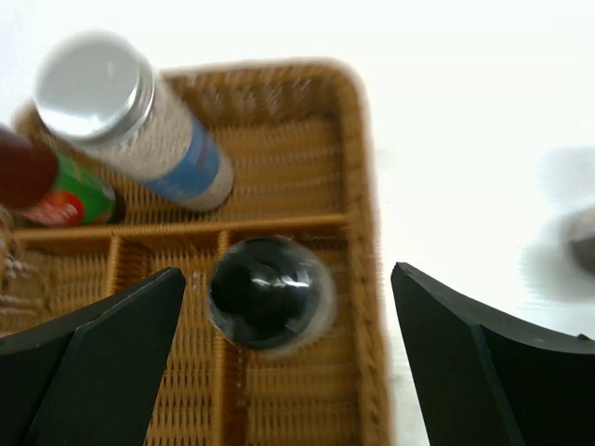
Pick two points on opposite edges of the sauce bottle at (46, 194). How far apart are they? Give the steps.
True size: about 5.2 cm
Opposite edges: (36, 221), (63, 155)
Apparent size = sqrt((63 - 36)^2 + (221 - 155)^2) = 71 px
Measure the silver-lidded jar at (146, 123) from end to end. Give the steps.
True size: about 15.0 cm
Opposite edges: (48, 60), (233, 180)
Apparent size = sqrt((233 - 48)^2 + (180 - 60)^2) = 221 px
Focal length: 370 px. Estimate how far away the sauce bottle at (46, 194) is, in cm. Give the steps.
Distance from the camera = focal length * true size / apparent size = 370 * 5.2 / 71 = 27.1 cm
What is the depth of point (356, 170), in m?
0.250
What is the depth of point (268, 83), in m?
0.286
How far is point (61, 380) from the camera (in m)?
0.074
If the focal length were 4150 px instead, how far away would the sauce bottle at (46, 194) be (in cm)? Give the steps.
Distance from the camera = focal length * true size / apparent size = 4150 * 5.2 / 71 = 303.9 cm
